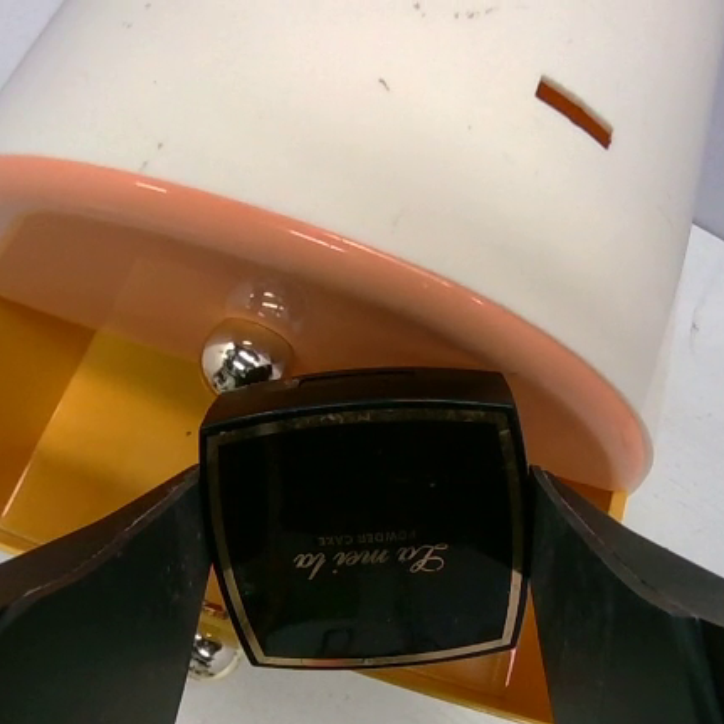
Give the depth of the black compact relative to the camera. Give it in centimetres. No need to be exact. Digits only. 13
